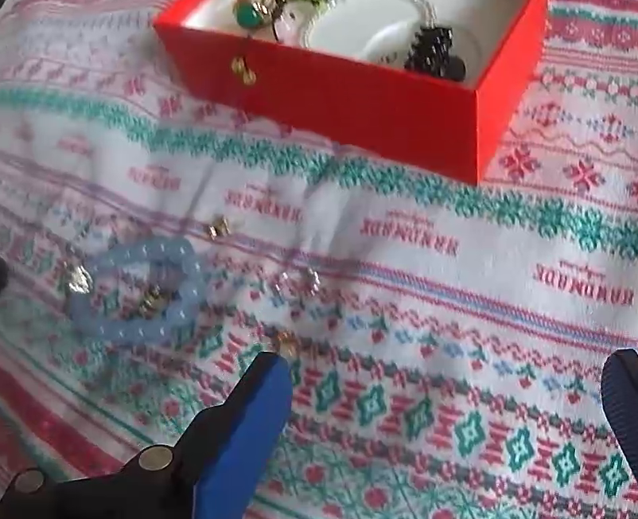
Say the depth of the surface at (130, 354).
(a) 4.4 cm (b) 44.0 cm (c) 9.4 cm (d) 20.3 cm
d
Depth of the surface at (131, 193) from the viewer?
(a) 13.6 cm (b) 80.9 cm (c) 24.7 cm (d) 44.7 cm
c
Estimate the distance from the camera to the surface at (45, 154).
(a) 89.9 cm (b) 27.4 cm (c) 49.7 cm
b
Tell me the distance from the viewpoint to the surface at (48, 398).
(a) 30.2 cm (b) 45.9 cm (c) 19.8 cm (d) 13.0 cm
c
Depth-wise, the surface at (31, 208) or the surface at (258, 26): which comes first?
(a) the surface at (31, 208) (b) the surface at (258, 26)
b
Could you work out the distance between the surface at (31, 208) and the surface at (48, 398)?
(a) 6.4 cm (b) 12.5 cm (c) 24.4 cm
b
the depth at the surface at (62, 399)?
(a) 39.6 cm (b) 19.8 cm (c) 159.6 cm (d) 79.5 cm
b
